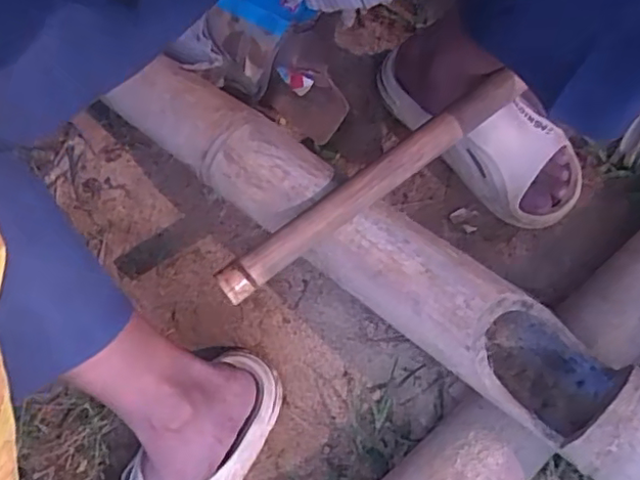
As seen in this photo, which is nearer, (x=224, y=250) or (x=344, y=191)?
(x=344, y=191)

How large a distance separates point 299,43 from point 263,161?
0.122m

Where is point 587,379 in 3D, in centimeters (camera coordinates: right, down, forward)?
(23.2, 12.1, 53.4)

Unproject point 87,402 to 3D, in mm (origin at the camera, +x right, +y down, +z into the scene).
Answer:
(-247, 173, 653)

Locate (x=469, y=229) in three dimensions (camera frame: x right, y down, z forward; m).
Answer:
(0.167, -0.011, 0.687)

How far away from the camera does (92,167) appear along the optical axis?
0.732m

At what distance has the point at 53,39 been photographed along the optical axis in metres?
0.464

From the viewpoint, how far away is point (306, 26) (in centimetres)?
59.6

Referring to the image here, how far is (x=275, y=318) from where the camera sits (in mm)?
677

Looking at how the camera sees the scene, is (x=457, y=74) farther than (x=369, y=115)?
No

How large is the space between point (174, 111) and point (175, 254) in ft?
0.562

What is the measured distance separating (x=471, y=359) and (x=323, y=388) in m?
0.206

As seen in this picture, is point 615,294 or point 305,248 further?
point 615,294

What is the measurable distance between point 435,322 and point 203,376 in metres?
0.218

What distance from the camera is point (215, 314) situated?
2.222 ft

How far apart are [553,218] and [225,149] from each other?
1.160 feet

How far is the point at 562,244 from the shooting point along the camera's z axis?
683 millimetres

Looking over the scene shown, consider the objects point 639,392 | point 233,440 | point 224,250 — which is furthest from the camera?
point 224,250

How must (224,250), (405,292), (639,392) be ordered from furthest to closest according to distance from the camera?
1. (224,250)
2. (405,292)
3. (639,392)

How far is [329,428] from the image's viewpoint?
640mm

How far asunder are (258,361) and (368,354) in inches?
4.63

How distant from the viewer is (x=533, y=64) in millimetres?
503

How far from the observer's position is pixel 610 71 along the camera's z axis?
0.446 metres
